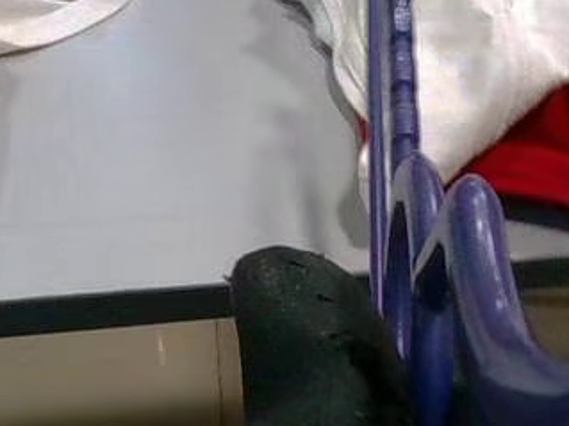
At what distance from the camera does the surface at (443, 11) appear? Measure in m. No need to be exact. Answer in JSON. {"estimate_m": 0.28}
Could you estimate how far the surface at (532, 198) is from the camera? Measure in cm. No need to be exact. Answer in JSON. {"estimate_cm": 28}
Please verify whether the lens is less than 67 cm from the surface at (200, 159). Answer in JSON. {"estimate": true}
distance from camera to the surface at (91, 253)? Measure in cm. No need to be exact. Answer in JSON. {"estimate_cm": 27}
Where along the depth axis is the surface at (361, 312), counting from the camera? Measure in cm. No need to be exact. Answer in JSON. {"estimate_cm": 8}
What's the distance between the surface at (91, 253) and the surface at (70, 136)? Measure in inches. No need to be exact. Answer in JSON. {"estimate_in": 4}
